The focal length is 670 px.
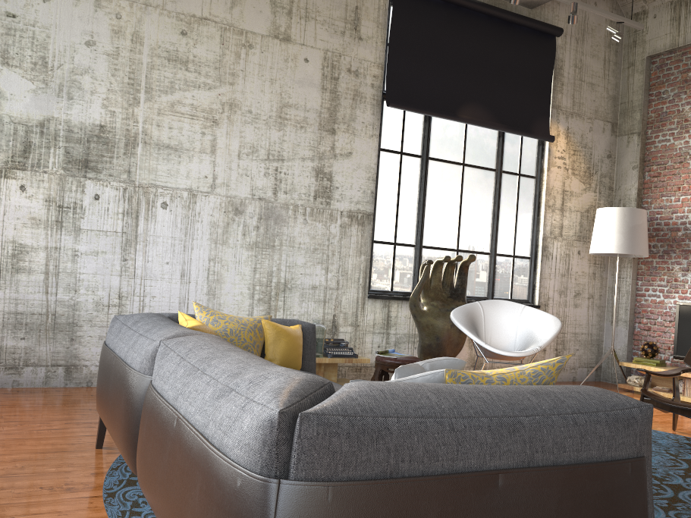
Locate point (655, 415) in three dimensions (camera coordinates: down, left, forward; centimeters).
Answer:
(156, -309, 667)

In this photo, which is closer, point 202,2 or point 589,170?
point 202,2

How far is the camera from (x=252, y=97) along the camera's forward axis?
22.0ft

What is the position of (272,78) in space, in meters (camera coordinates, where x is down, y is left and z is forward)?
(-1.82, 0.74, 6.82)

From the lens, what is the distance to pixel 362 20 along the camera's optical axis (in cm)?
730

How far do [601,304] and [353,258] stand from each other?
12.7ft

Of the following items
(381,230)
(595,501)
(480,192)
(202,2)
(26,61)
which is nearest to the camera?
(595,501)

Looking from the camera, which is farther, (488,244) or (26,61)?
(488,244)

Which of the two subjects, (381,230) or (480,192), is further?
(480,192)

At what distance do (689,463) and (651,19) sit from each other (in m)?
6.41

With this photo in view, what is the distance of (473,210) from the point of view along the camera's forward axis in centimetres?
818

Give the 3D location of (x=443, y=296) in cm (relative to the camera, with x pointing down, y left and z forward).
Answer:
(40, -106, 727)

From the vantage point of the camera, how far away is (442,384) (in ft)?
6.33

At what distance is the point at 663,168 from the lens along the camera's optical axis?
865cm

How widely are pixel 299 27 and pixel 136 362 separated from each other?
4.91 m

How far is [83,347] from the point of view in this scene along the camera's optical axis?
5.98m

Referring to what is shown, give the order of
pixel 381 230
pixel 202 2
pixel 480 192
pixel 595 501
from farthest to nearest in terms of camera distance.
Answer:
pixel 480 192 > pixel 381 230 > pixel 202 2 > pixel 595 501

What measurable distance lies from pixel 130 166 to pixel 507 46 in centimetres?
477

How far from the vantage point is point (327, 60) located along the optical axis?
7.11 m

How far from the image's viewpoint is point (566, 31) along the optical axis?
344 inches

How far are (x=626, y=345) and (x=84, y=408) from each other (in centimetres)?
677

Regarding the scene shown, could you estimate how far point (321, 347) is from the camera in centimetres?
649

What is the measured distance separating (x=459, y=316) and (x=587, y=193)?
359 cm
